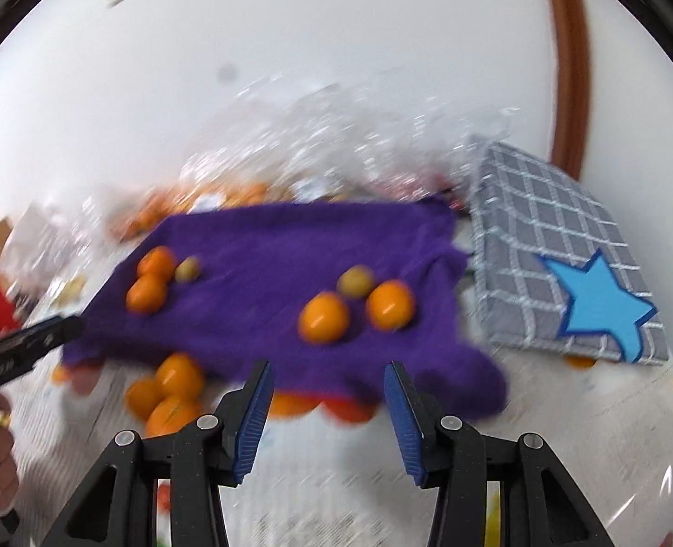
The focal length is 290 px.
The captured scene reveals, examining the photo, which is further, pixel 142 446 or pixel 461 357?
pixel 461 357

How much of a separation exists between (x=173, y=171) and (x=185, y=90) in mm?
156

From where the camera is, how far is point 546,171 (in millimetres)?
311

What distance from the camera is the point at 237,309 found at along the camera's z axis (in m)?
0.237

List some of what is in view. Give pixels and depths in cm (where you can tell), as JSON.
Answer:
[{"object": "blue star", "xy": [601, 297]}, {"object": "purple cloth", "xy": [267, 243], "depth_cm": 32.1}]

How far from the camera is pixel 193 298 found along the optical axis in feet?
0.826

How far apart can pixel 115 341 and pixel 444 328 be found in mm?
255

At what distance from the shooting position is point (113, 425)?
0.148 meters

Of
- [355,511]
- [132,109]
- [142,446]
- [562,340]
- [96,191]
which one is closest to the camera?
[142,446]

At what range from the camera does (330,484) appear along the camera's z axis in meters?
0.128

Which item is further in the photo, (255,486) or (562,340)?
(562,340)

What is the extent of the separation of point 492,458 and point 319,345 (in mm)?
152

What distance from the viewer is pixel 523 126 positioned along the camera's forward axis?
0.411 meters

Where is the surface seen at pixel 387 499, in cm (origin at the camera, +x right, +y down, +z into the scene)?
(2.9, 12.1, 11.8)

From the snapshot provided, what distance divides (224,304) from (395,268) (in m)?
0.160

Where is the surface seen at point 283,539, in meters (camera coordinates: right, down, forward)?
(-0.027, 0.139, 0.100)

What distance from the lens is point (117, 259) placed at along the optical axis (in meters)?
0.338

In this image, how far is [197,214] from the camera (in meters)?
0.336
